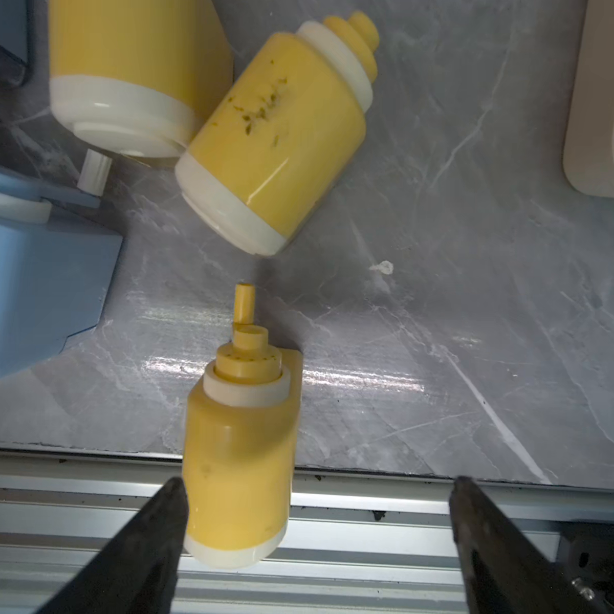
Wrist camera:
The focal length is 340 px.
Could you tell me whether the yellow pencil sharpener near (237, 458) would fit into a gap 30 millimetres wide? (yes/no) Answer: no
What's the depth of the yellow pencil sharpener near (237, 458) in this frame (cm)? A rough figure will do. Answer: I'd say 13 centimetres.
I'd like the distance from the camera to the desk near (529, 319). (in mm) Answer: Looks like 211 millimetres.
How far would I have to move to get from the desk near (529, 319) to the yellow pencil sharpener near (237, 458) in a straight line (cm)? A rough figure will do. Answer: It comes to 19 centimetres.
